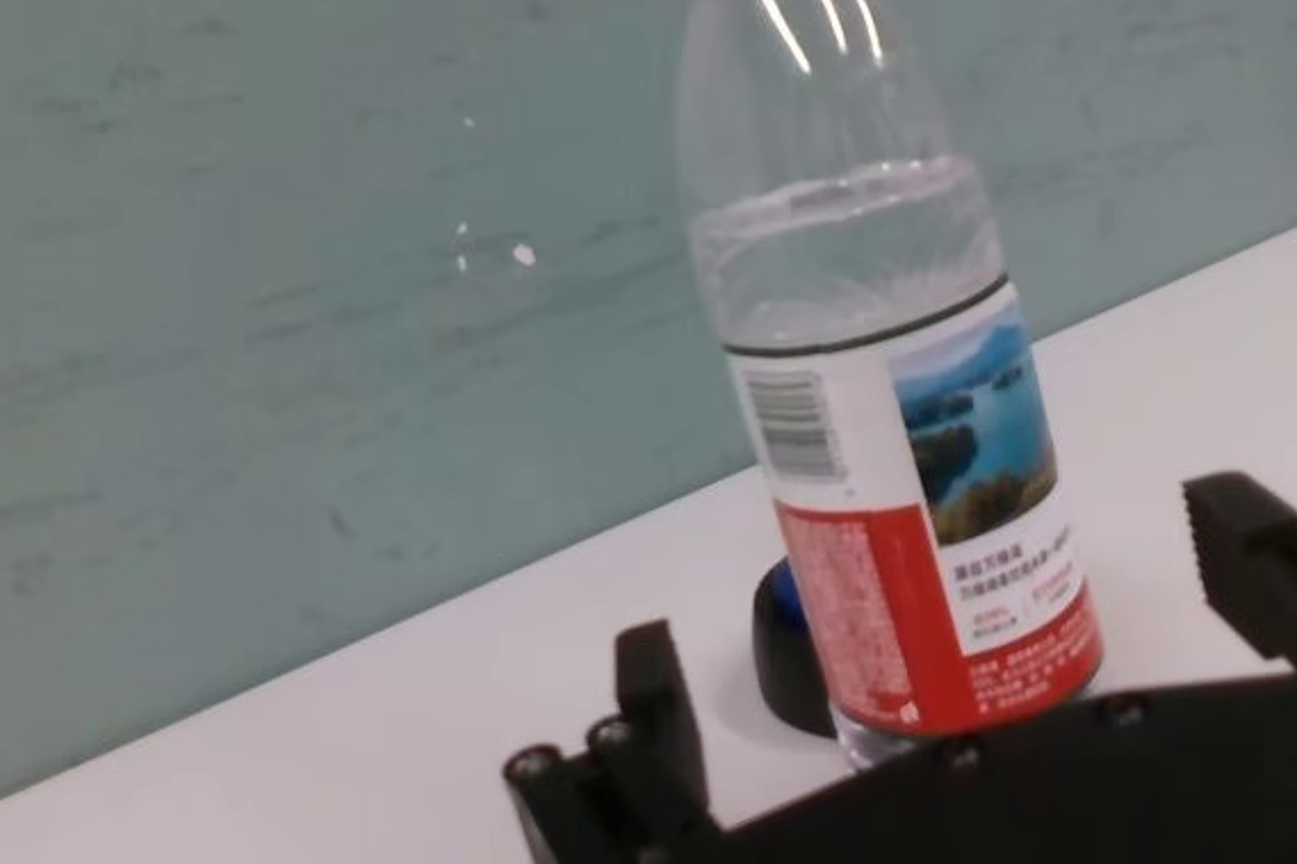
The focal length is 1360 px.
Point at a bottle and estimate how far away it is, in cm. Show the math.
Position in the image: (860, 295)
Opposite edges: (714, 327), (997, 239)
Size in pixels = sqrt((997 - 714)**2 + (327 - 239)**2) = 296 px
Physical size ~ 6.2 cm
Distance = focal length * physical size / size in pixels = 1360 * 6.2 / 296 = 28.5 cm
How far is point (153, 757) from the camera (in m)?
0.499
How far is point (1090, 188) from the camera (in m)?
0.675
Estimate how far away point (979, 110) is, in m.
0.645
